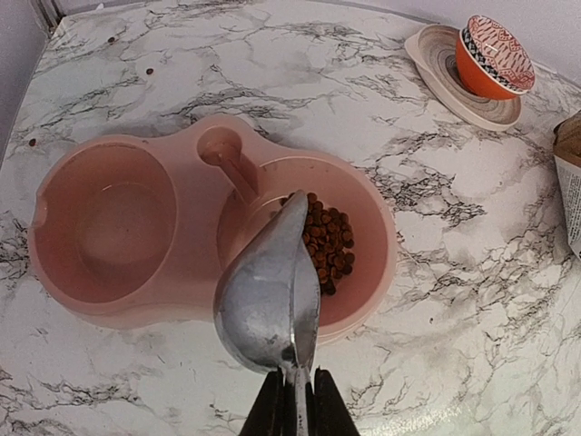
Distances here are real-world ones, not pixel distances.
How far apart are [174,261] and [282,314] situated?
0.12 m

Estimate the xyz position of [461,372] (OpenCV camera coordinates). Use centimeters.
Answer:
(16.5, 14.8, 25.1)

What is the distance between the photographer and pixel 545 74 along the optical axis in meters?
0.44

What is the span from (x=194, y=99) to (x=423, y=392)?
0.36 metres

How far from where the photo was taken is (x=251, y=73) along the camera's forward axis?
302 mm

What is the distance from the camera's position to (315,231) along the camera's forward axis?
0.24 m

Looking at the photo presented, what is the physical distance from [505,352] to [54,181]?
46.5 cm

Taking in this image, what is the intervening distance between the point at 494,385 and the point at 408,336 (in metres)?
0.13

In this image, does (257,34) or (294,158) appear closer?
(294,158)

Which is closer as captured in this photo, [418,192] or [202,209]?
[202,209]

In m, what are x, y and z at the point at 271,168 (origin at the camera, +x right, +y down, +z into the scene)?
(-0.018, -0.041, 0.226)

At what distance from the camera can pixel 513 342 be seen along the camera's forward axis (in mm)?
268

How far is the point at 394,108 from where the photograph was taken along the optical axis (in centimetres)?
32.0

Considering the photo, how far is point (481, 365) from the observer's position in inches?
10.07

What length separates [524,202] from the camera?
323 mm

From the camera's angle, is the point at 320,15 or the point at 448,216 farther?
the point at 320,15

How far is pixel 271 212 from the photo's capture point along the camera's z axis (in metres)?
0.25

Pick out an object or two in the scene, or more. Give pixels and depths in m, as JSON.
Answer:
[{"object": "metal scoop", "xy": [268, 300], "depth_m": 0.098}, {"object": "pet food", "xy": [329, 241], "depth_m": 0.246}, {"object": "pink double bowl", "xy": [109, 300], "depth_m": 0.180}]
